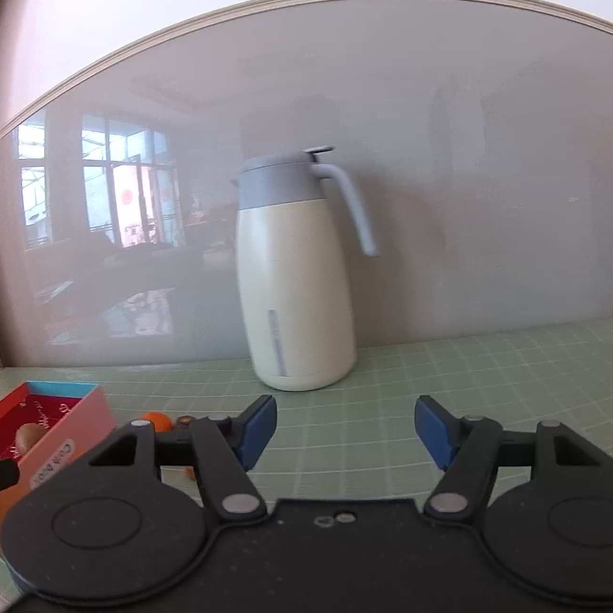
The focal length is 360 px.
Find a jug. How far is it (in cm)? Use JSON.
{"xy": [289, 256], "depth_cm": 35.2}
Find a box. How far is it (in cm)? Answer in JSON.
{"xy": [74, 412], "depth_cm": 26.7}
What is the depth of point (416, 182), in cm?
44.2
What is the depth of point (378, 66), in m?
0.391
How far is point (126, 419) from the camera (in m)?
0.353
